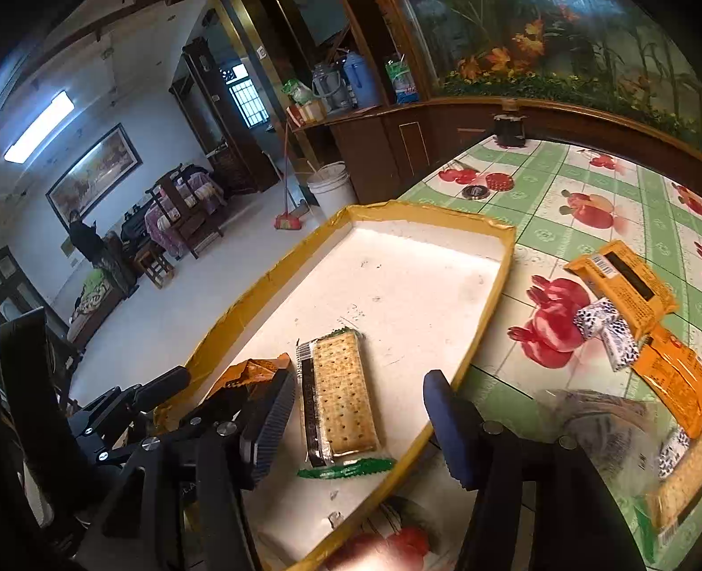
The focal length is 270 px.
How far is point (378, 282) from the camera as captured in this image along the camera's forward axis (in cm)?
24.5

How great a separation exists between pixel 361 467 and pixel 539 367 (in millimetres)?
129

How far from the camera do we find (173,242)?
8.891ft

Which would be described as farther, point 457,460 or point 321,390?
point 321,390

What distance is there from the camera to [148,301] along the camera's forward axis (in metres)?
2.536

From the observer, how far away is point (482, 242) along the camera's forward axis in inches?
8.32

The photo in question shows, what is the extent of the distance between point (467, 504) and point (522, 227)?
0.253 m

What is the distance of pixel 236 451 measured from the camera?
0.068 meters

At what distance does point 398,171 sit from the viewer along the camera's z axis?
1.384 m

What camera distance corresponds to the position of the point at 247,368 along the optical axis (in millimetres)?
185

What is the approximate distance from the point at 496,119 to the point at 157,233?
3.334 metres

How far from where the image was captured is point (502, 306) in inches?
7.43

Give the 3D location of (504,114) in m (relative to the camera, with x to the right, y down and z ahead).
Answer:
(0.278, -0.322, 0.377)

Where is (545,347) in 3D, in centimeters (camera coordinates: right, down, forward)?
(13.4, 4.0, 15.1)

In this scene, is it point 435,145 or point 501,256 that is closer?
point 501,256

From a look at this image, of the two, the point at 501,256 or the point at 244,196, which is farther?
the point at 244,196

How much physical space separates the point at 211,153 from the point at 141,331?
3.106 m

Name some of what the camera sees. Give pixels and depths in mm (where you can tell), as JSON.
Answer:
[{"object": "orange box", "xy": [627, 283]}, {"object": "dark jar", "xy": [509, 129], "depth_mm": 376}, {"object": "clear cracker pack", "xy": [342, 394]}]
